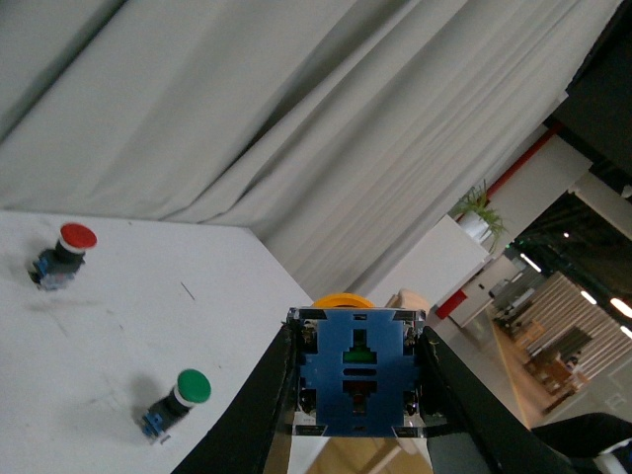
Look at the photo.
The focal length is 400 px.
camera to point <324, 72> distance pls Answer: ~68.4 cm
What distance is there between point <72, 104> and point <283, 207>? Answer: ~63.8 cm
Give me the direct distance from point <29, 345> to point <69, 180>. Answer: ~21.6 cm
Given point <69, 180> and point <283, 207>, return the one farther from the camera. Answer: point <283, 207>
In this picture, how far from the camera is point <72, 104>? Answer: ~40.5 cm
